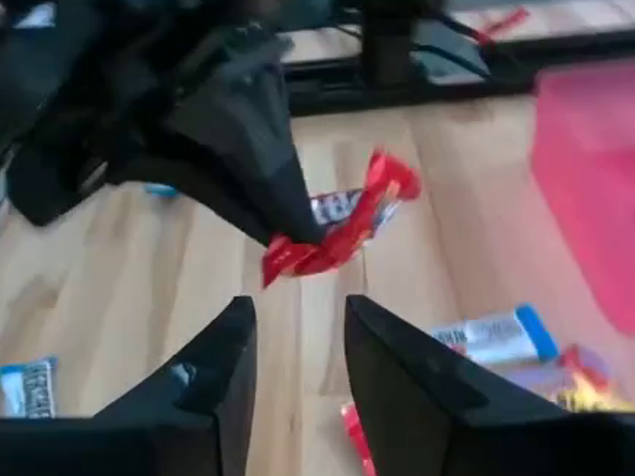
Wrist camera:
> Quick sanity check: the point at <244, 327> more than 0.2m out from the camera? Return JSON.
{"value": false}
